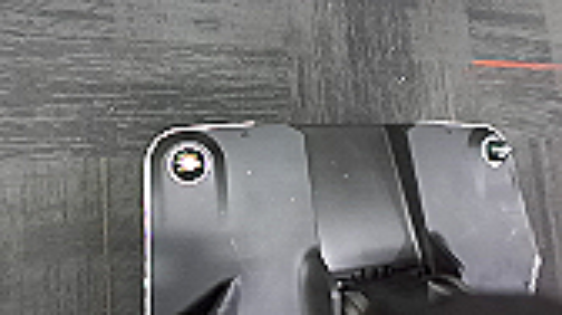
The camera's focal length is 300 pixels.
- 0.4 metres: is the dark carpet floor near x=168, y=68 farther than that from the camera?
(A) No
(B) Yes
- (B)
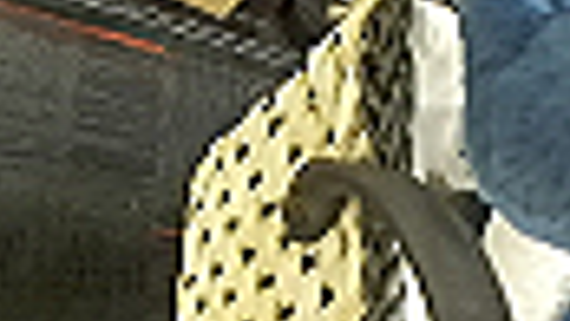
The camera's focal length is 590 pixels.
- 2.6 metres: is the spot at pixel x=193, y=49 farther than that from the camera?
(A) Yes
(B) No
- (B)
